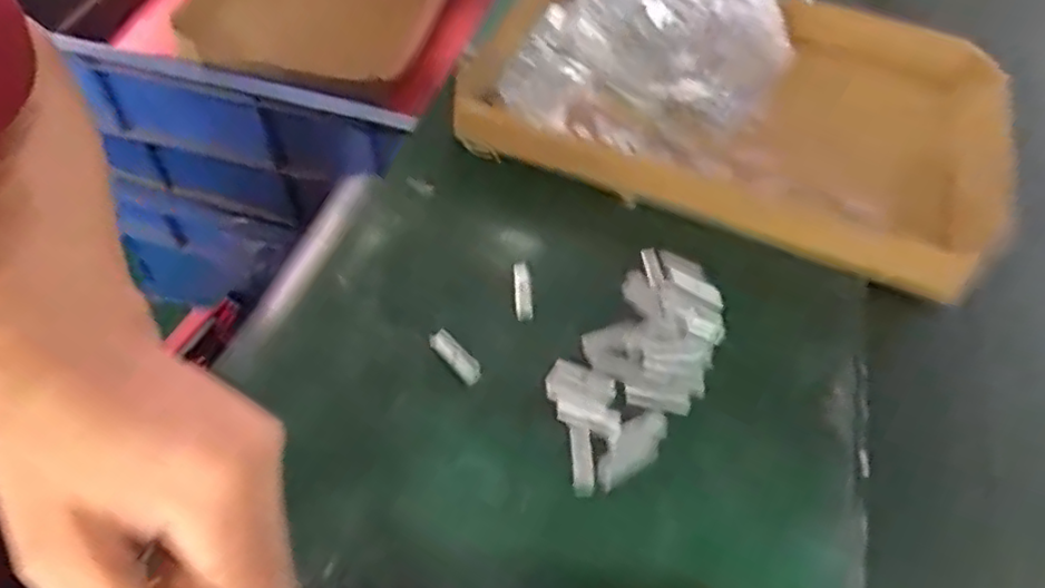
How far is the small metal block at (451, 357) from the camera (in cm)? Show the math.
Endpoints: (432, 333), (478, 381)
True size ≈ 3.3 cm
Apparent size = √((478 - 432)² + (381 - 333)²) = 66 px
Focal length ≈ 710 px
Depth = focal length · true size / apparent size = 710 · 3.3 / 66 = 35.5 cm
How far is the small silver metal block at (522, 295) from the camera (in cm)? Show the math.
Endpoints: (521, 261), (524, 321)
True size ≈ 3.2 cm
Apparent size = √((524 - 521)² + (321 - 261)²) = 60 px
Depth = focal length · true size / apparent size = 710 · 3.2 / 60 = 37.9 cm
